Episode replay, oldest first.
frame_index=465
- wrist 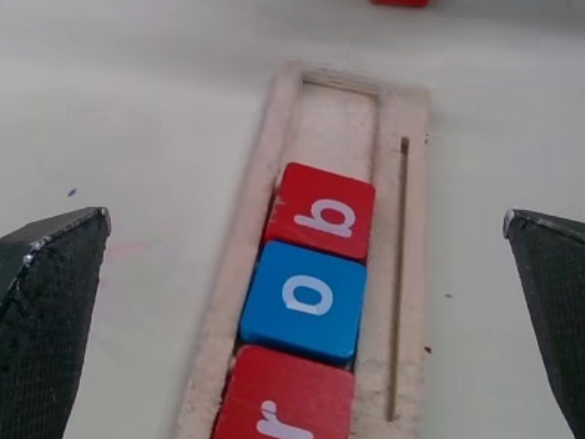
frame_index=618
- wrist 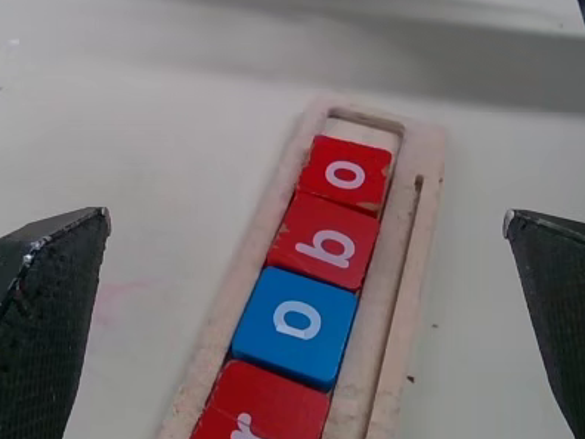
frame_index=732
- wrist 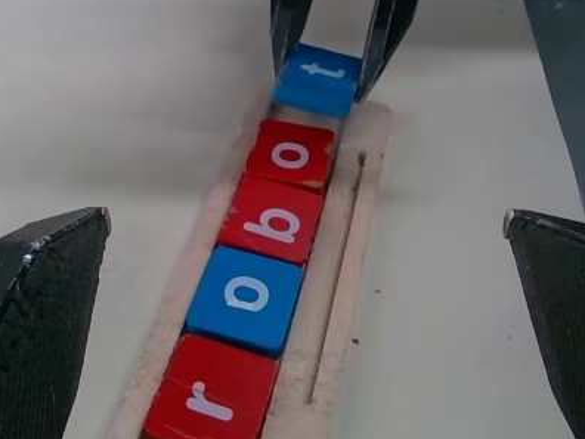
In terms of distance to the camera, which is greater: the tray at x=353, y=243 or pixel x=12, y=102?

Pixel x=12, y=102

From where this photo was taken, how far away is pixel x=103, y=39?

Around 10.8 inches

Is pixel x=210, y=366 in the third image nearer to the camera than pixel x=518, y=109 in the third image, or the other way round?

Pixel x=210, y=366 in the third image

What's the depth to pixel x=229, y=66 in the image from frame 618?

Around 10.5 inches

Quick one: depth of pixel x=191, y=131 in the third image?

Around 9.6 inches

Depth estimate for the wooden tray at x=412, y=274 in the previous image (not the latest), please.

Around 7.9 inches

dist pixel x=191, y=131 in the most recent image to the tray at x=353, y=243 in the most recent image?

Around 3.4 inches

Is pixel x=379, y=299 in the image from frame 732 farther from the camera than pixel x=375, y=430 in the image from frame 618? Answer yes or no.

Yes

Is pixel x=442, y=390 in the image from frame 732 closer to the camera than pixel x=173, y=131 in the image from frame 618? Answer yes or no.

Yes

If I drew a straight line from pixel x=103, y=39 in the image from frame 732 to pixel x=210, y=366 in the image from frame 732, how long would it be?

Around 7.1 inches

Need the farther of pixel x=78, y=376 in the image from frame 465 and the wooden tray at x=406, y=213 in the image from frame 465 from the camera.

The wooden tray at x=406, y=213 in the image from frame 465

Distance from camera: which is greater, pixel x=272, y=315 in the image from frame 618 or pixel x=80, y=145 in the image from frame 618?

Pixel x=80, y=145 in the image from frame 618

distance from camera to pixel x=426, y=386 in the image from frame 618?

Around 7.0 inches

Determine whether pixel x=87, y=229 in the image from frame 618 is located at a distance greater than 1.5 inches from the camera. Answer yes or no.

Yes

